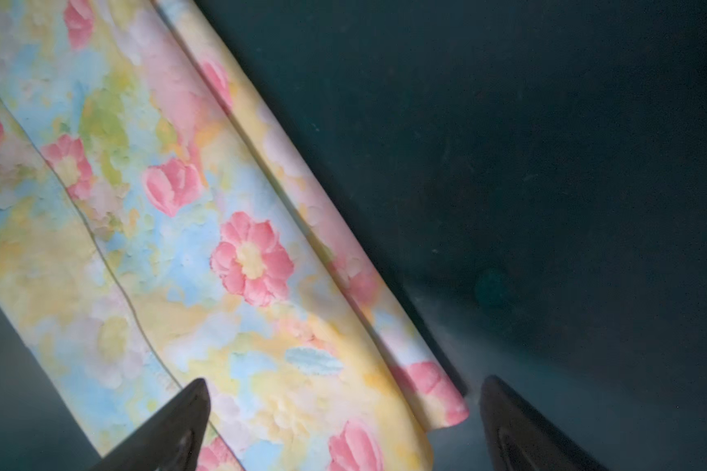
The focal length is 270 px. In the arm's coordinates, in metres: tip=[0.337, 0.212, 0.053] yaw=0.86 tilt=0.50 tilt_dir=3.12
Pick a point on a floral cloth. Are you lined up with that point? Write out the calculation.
Floral cloth: at (118, 221)
Going straight down, the gripper lands at: (356, 360)
Error right in the picture ≈ -0.144 m
Error up in the picture ≈ 0.055 m
Picture right, in the arm's axes = (cos(yaw), sin(yaw)) = (cos(0.86), sin(0.86)) = (0.652, 0.758)
Picture up, in the arm's axes = (-sin(yaw), cos(yaw)) = (-0.758, 0.652)
Move = error right × picture right + error up × picture up = -0.144 × (0.652, 0.758) + 0.055 × (-0.758, 0.652) = (-0.136, -0.073) m
Target = tip + move = (0.337, 0.212) + (-0.136, -0.073) = (0.201, 0.139) m
Distance to move = √((-0.136)² + (-0.073)²) = 0.154 m
Lined up (within 0.02 m)? 0.154 ≥ 0.02, so no
